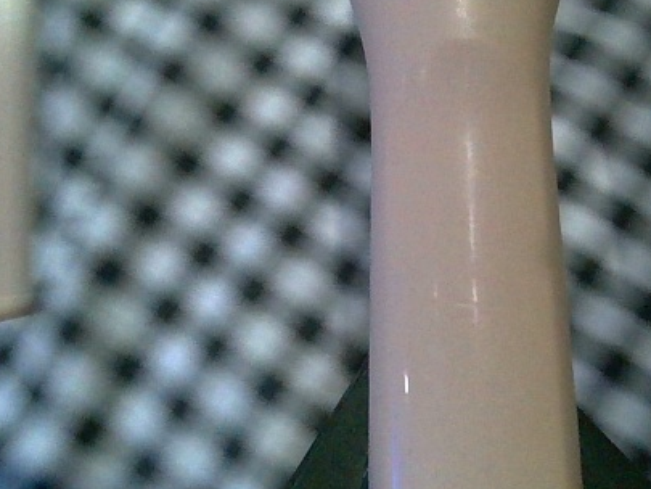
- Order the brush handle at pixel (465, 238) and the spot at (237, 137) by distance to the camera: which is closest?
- The brush handle at pixel (465, 238) sits closer.
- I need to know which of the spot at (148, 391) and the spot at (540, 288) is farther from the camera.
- Probably the spot at (148, 391).
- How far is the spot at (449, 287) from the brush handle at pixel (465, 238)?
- roughly 0.6 centimetres
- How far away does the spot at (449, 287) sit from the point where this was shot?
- About 7.2 centimetres from the camera.
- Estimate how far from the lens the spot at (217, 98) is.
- About 19.4 centimetres.
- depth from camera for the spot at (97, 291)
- Roughly 19.2 centimetres.
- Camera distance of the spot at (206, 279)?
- It's 18.8 centimetres away.
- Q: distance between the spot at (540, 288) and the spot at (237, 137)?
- Close to 13.5 centimetres.
